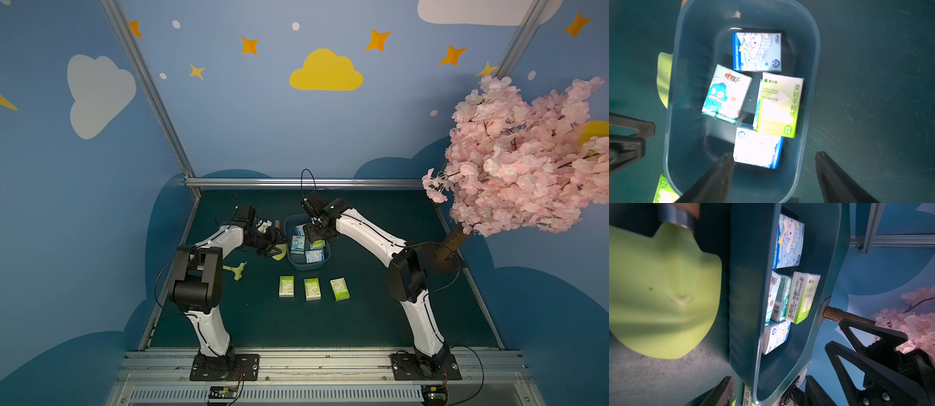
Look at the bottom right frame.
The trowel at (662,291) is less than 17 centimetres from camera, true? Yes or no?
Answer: Yes
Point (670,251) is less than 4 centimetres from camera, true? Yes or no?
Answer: No
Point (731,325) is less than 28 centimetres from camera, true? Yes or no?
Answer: Yes
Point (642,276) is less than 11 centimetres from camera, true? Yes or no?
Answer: Yes
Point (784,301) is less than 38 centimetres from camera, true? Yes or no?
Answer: Yes
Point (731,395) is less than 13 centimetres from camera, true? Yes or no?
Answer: Yes
